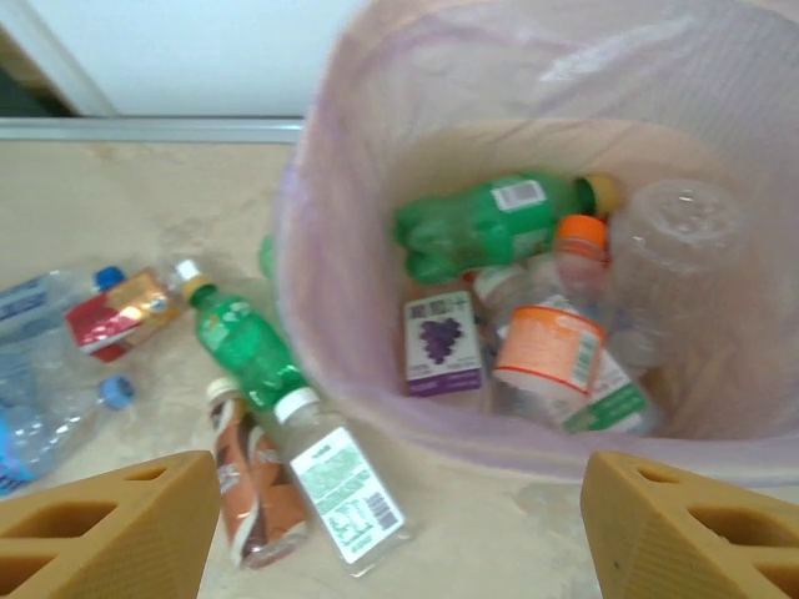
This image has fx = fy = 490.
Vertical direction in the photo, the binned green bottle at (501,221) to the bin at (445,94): up.
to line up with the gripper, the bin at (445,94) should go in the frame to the left.
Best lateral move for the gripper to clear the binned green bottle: left.
